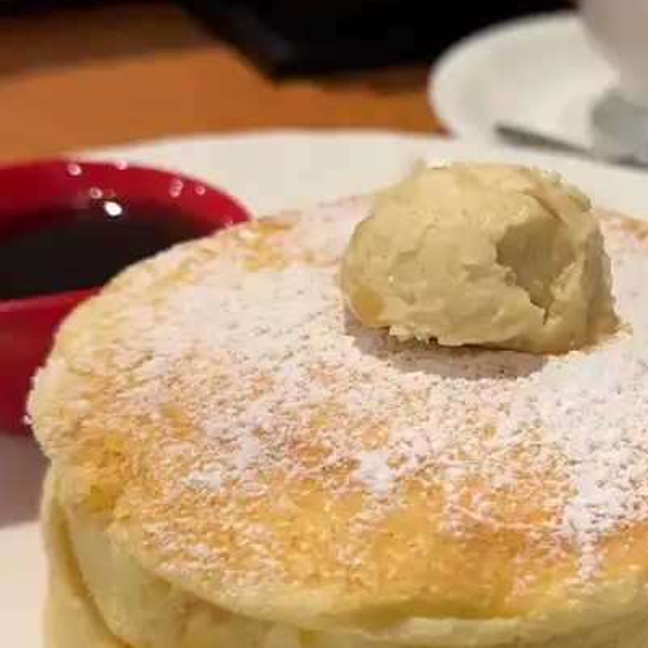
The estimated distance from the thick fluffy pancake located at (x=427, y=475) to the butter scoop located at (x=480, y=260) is 4.2 cm.
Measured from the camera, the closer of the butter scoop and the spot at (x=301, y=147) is the butter scoop.
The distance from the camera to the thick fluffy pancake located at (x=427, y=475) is 33.3 cm.
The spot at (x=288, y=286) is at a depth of 38.2 cm.
